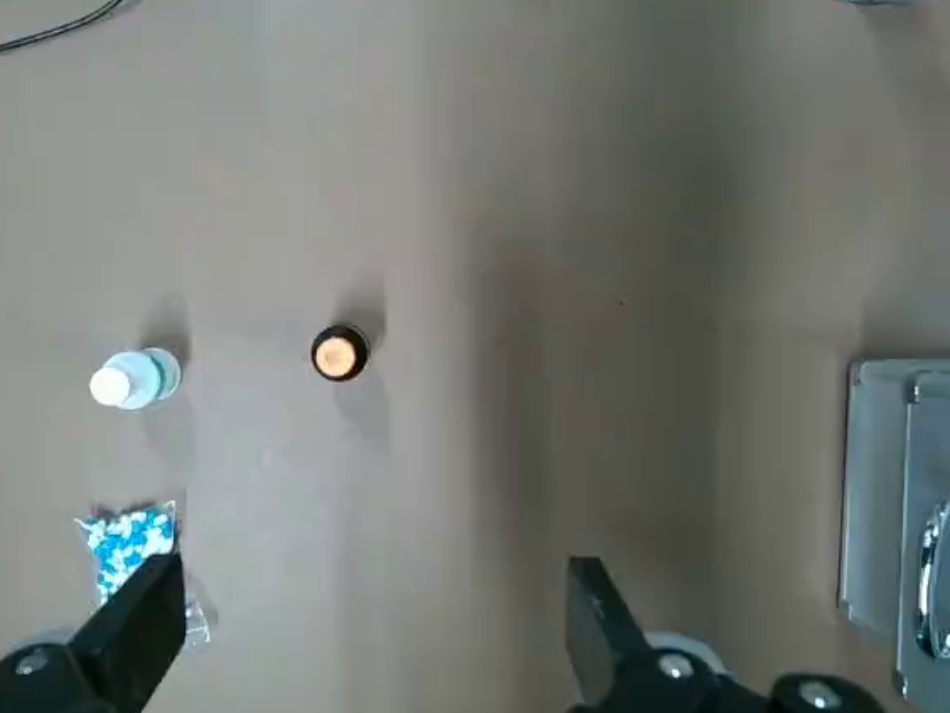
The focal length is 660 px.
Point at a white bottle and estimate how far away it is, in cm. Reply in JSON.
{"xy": [144, 378], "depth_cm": 51.3}
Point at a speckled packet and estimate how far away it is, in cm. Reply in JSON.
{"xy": [125, 538], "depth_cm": 58.1}
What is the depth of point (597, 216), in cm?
59.0
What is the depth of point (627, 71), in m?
0.583
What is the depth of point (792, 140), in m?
0.591
